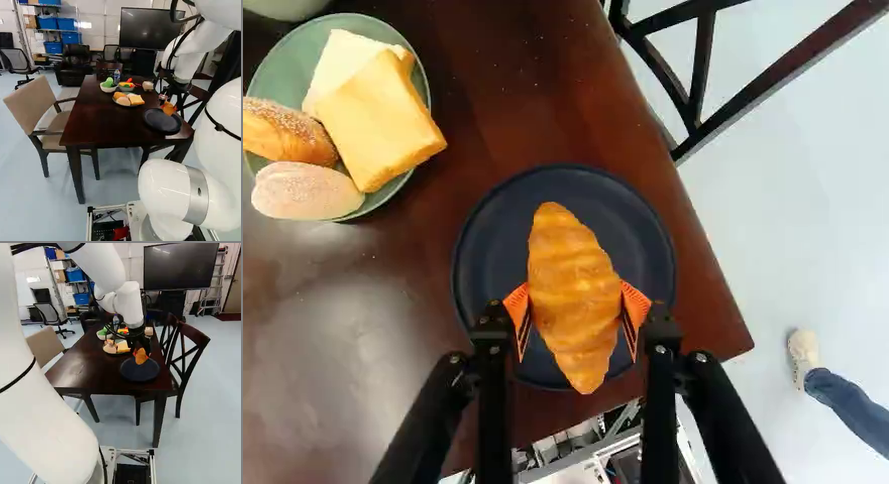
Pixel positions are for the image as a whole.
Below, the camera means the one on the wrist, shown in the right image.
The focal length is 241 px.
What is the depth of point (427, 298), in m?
0.30
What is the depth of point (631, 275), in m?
0.29
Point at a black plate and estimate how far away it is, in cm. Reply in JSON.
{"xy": [496, 242], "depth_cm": 28.9}
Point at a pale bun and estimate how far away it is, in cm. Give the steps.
Location: (304, 192)
Opposite edges: (305, 220), (310, 164)
Apparent size = √((310 − 305)² + (220 − 164)²) = 56 px
True size ≈ 6.2 cm
Distance from the camera = focal length × true size ÷ apparent size = 241 × 6.2 ÷ 56 = 26.7 cm
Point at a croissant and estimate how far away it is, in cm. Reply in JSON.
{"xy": [575, 293], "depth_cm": 15.4}
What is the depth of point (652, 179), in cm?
28.9
